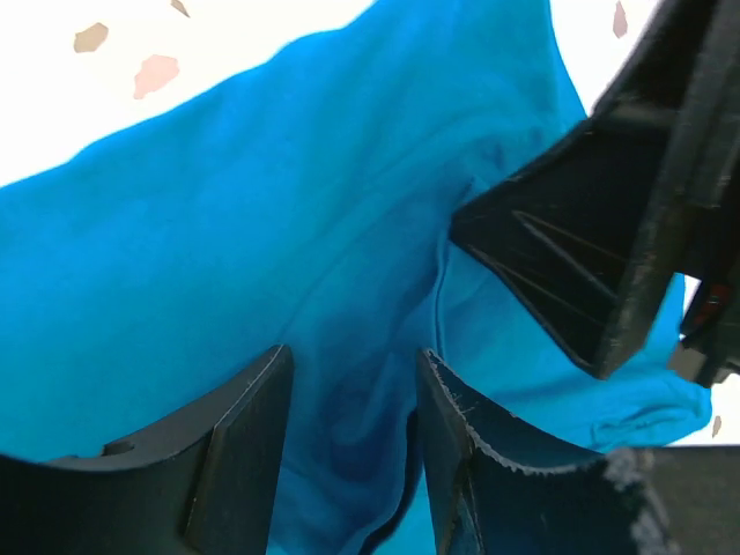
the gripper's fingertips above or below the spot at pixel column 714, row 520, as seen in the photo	above
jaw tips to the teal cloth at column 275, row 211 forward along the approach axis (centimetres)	4.5
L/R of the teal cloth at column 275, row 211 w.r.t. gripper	left
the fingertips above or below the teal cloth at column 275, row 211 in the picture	below
